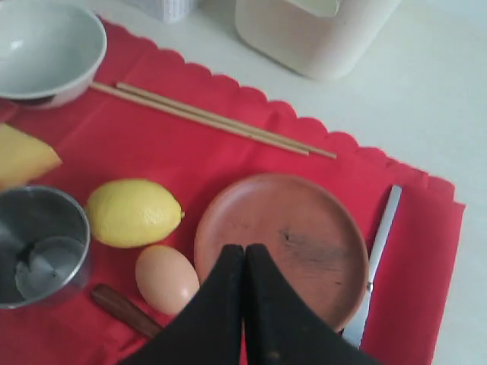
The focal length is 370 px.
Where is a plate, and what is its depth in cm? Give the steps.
Location: (286, 213)
Edge pixels: (205, 213), (367, 271)
Apparent size = sqrt((367 - 205)**2 + (271 - 213)**2) = 172 px
Physical size ~ 14.8 cm
Distance = focal length * physical size / apparent size = 370 * 14.8 / 172 = 31.8 cm
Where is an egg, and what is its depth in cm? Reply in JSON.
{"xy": [166, 277], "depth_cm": 27.3}
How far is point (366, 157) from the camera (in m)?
0.40
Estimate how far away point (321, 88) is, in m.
0.44
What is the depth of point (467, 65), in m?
0.50
